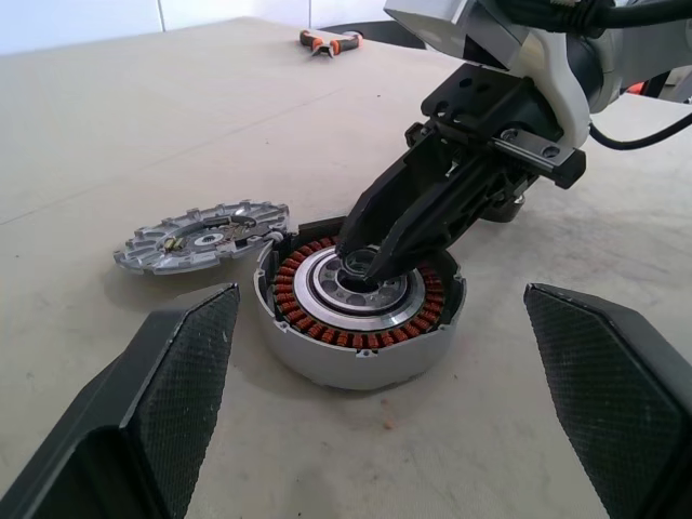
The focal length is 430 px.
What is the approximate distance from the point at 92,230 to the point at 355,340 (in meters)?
0.18

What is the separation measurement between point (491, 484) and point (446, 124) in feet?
0.45

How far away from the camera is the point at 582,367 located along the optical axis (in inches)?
3.05

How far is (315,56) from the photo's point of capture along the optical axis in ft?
1.92

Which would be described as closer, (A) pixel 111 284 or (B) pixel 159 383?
(B) pixel 159 383

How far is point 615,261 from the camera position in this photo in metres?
0.24

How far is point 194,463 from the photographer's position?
72 mm

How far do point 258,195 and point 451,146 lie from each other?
0.446 feet

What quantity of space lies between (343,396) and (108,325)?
10.9 centimetres

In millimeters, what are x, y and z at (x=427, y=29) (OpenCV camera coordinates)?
(29, -86, 153)

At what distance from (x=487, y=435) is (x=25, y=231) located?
25.9 centimetres

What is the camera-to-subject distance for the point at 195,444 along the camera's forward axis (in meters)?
0.07

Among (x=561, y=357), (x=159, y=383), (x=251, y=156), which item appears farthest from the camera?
(x=251, y=156)

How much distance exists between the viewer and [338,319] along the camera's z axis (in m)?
0.16

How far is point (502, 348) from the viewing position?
0.603 ft

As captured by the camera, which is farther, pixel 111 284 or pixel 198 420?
pixel 111 284

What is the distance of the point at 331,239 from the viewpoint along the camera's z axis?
0.20m

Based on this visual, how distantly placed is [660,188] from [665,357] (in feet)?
1.04

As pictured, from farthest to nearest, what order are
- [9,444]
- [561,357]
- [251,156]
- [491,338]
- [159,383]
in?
[251,156]
[491,338]
[9,444]
[561,357]
[159,383]

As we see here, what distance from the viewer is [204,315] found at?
0.268 feet

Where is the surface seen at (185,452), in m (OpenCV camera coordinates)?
(-0.027, 0.031, 0.069)

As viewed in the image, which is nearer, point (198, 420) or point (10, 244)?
point (198, 420)

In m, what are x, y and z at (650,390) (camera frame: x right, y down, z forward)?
(0.043, 0.018, 0.061)
